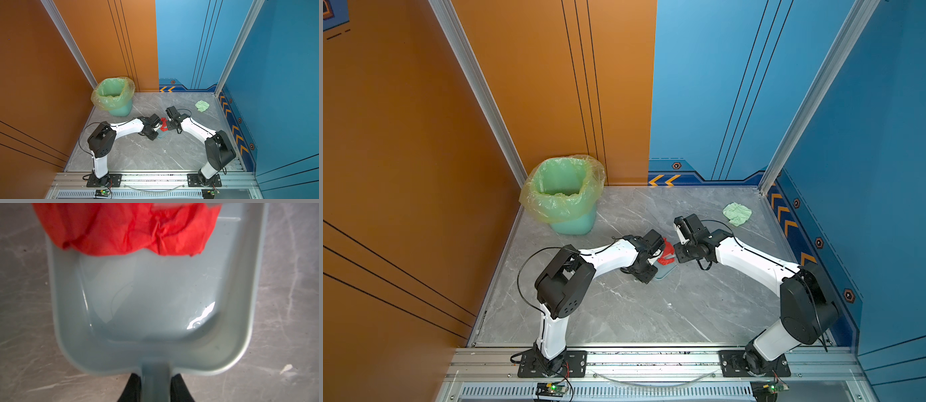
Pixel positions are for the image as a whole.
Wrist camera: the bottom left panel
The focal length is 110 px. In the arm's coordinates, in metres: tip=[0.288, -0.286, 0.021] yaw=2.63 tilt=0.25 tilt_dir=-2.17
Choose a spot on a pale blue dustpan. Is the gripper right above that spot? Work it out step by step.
Pale blue dustpan: at (155, 297)
Going straight down, the gripper lands at: (154, 360)
Gap right in the picture ~ 0.000 m
Gap up in the picture ~ 0.053 m
Picture right, in the arm's axes = (cos(yaw), sin(yaw)) = (cos(2.63), sin(2.63)) = (-0.872, 0.490)
Picture up, in the arm's axes = (-sin(yaw), cos(yaw)) = (-0.490, -0.872)
Move = gap right * picture right + gap up * picture up = 0.000 * (-0.872, 0.490) + 0.053 * (-0.490, -0.872) = (-0.026, -0.046) m
Target = tip + move = (0.288, -0.286) + (-0.026, -0.046) = (0.262, -0.332) m
Length of the move = sqrt((-0.026)**2 + (-0.046)**2) = 0.053 m
Lined up (within 0.02 m)? 0.053 >= 0.02, so no
